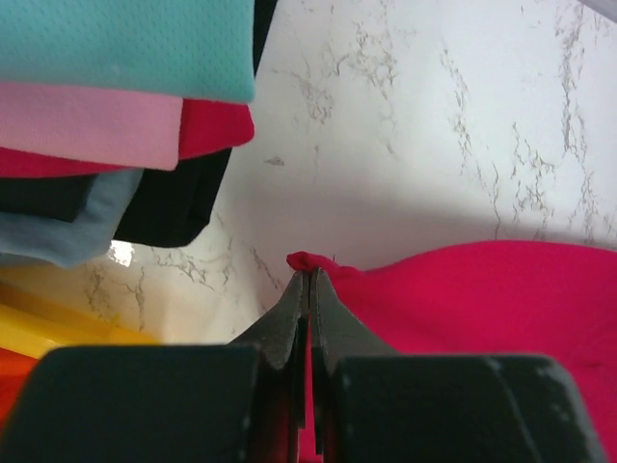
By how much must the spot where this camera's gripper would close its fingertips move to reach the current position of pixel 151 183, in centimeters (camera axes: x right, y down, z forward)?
(-7.7, -4.3, 3.3)

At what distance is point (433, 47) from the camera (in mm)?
243

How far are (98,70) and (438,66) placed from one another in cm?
22.7

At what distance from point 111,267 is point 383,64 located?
0.201 m

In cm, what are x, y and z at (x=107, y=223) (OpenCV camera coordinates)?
(-8.9, -0.4, 16.2)

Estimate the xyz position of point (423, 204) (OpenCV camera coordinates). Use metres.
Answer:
(0.076, -0.020, 0.260)

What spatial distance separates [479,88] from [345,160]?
0.363 ft

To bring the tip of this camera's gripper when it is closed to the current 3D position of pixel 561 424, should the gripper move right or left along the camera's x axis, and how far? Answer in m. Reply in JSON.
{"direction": "right", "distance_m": 0.021}

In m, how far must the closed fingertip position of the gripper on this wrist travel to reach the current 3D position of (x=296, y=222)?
0.090

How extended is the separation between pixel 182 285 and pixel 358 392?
0.677ft

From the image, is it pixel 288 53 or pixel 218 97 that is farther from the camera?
pixel 288 53

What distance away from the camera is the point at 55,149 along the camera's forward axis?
0.107m

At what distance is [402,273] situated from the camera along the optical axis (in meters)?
0.265

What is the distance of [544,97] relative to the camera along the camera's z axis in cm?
27.6

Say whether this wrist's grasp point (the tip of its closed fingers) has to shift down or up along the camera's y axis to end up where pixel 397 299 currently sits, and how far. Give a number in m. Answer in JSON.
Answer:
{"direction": "down", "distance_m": 0.031}

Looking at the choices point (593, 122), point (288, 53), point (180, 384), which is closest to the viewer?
point (180, 384)

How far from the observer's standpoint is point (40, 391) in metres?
0.031

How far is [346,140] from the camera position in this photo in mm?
236

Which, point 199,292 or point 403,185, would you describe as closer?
point 199,292

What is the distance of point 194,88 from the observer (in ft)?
0.265

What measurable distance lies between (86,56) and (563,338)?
1.283 feet

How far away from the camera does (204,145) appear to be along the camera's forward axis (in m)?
0.145

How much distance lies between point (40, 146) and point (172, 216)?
3.30 inches

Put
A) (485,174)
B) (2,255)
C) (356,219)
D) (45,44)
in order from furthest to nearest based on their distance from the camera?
(485,174) > (356,219) > (2,255) > (45,44)

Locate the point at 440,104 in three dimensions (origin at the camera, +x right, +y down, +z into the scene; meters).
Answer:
(0.085, -0.086, 0.252)

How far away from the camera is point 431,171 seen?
0.847 ft

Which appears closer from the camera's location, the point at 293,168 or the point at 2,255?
the point at 2,255
